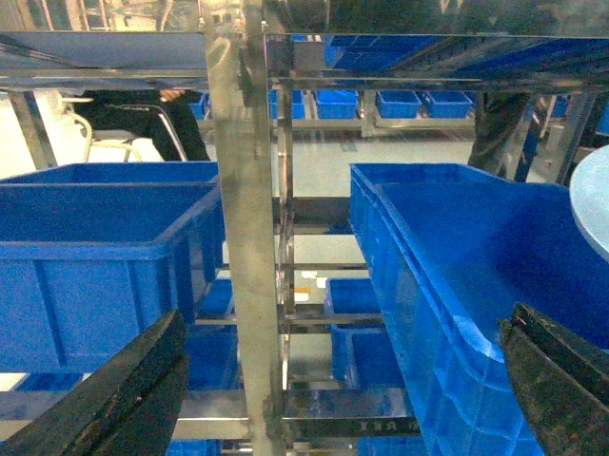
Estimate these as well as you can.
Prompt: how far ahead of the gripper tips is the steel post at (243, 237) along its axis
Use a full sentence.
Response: To be level with the steel post at (243, 237), the gripper must still advance 18.0 centimeters.

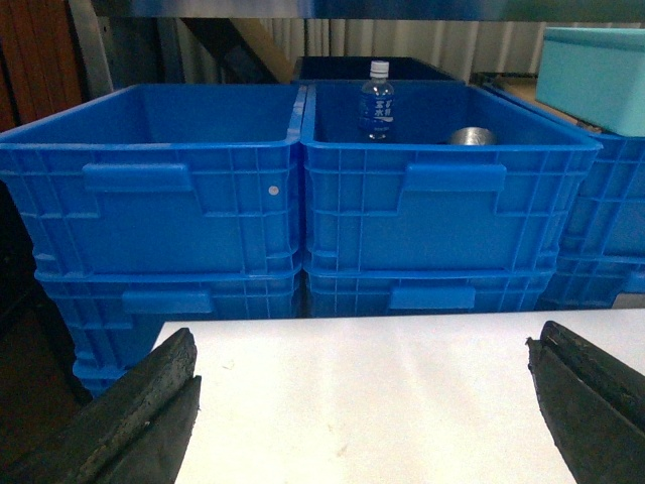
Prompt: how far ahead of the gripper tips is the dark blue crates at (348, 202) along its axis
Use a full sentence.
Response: To be level with the dark blue crates at (348, 202), the gripper must still advance 33.1 centimeters.

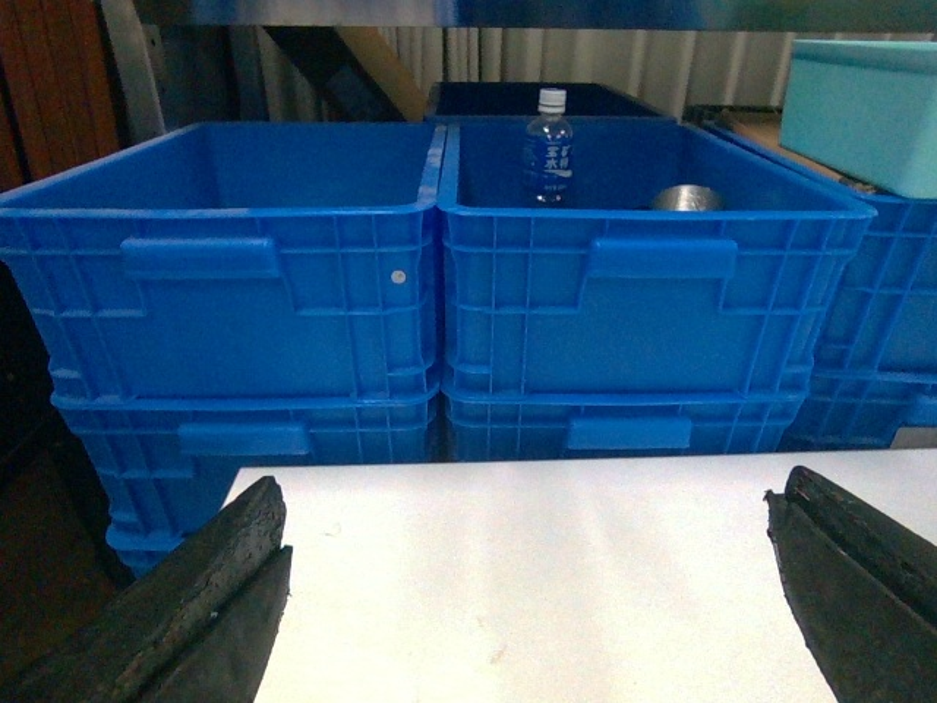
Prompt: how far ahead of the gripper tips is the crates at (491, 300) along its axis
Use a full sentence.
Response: To be level with the crates at (491, 300), the gripper must still advance 32.7 centimeters.

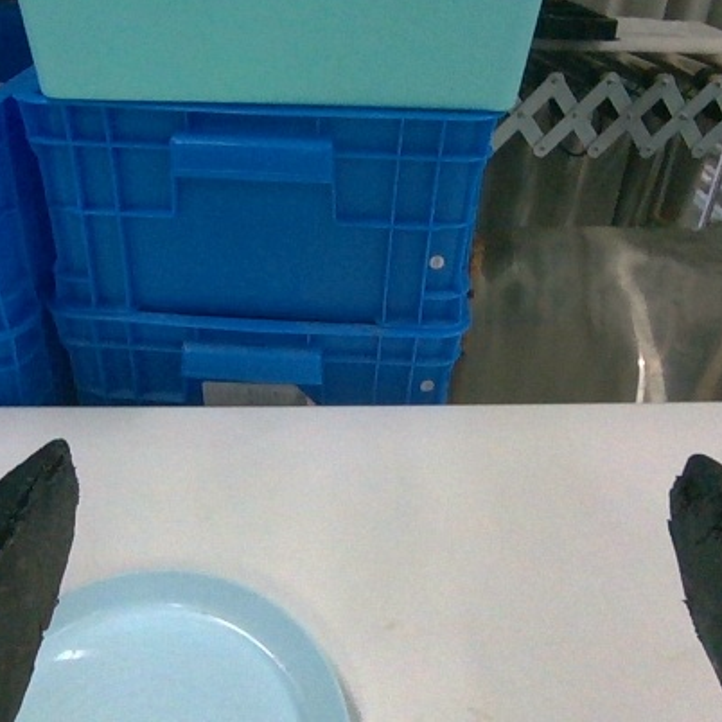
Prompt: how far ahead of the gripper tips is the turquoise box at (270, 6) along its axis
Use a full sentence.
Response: To be level with the turquoise box at (270, 6), the gripper must still advance 36.9 centimeters.

